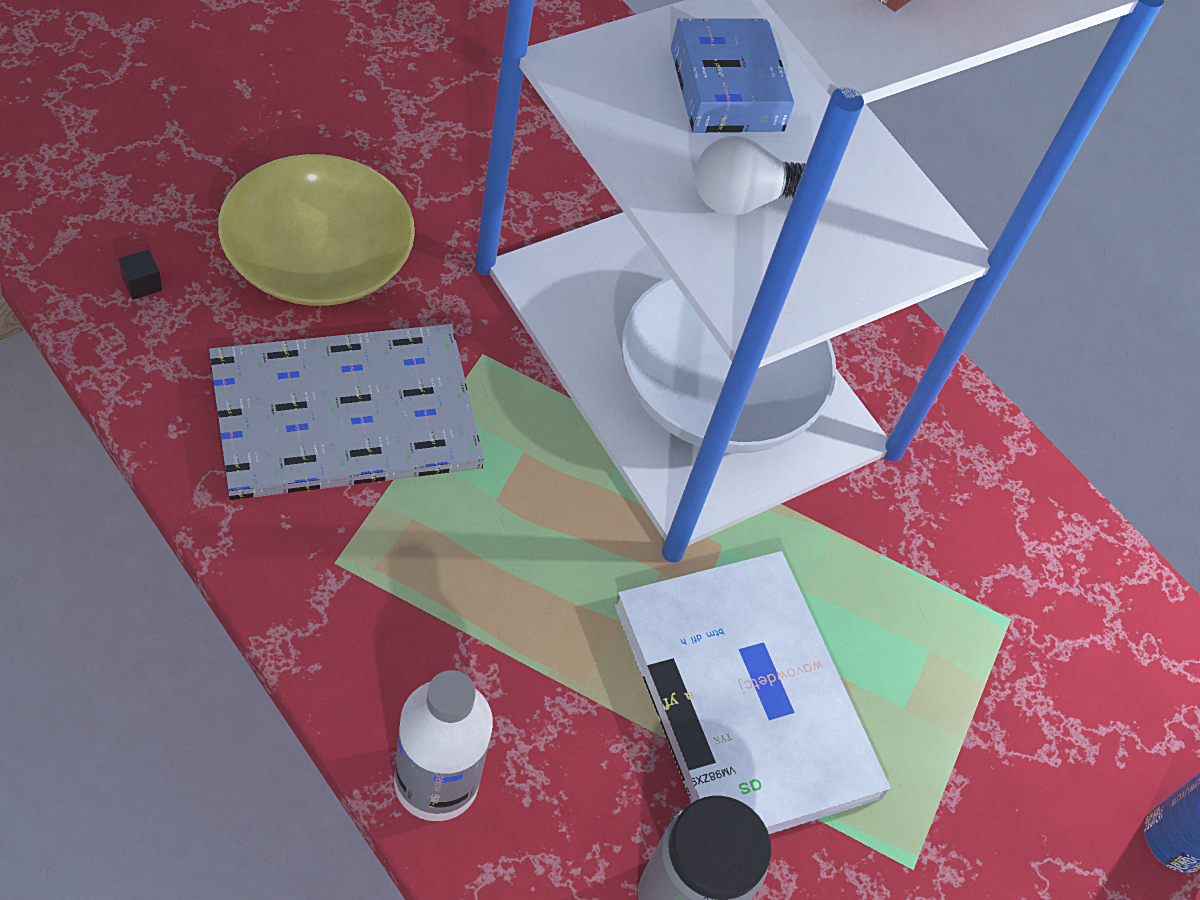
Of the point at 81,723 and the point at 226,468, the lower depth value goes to the point at 226,468.
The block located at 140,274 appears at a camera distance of 1.28 m.
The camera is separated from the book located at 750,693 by 1.16 m.
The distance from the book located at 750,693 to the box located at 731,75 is 0.45 m.
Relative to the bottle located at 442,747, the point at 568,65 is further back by 0.16 m.
